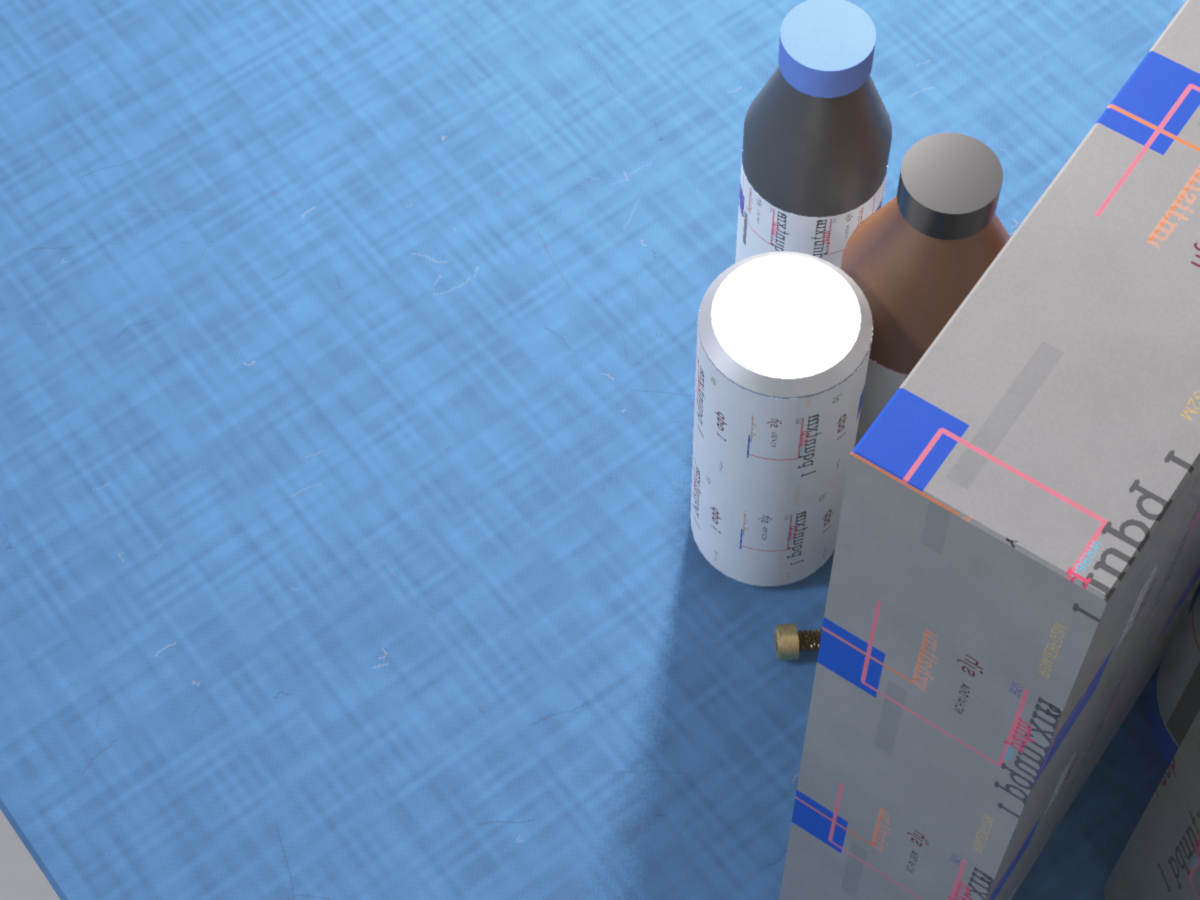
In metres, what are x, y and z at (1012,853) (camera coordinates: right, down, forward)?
(0.111, 0.109, 0.593)

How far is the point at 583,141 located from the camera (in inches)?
34.22

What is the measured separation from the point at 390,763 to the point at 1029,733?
29.1 cm

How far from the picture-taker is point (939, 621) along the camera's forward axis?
491mm

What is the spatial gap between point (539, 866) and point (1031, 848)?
6.36 inches

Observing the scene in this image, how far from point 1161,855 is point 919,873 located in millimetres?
81

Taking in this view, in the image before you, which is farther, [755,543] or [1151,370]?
[755,543]

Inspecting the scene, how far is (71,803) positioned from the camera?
0.734m

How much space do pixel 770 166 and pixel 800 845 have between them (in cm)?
22.1

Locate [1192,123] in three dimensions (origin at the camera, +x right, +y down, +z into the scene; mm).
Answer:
(134, -74, 499)

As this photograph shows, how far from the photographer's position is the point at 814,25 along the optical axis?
0.693 metres

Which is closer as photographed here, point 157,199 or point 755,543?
point 755,543

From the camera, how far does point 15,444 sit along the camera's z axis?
80.4 cm

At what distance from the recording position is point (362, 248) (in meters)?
0.845

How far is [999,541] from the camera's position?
44.8cm

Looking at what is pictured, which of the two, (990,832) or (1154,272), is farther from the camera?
(990,832)

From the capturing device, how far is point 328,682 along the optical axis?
2.474 feet

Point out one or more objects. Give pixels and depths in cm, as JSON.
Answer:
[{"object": "can", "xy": [776, 414], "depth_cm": 66.5}]
